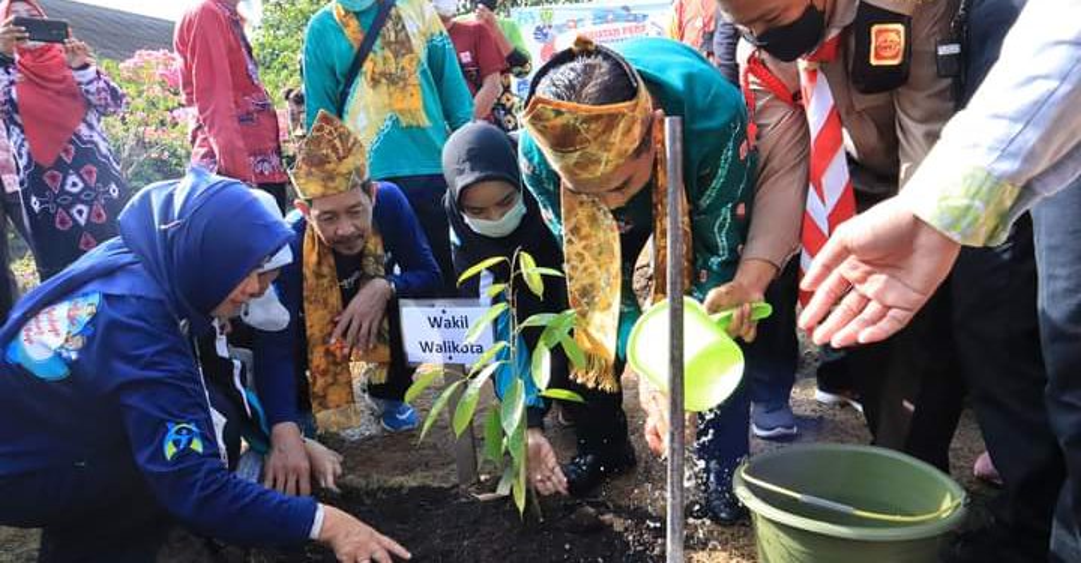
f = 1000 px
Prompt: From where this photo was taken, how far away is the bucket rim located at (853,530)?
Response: about 4.7 feet

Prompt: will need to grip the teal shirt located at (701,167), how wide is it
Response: about 1.8 feet

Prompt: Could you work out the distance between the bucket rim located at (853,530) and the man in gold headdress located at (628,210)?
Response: about 2.4 feet

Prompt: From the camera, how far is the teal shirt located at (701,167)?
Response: about 5.8 feet

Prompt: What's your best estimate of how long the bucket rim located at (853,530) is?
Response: about 1.1 feet

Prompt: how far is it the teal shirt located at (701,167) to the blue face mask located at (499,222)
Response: about 1.5 feet

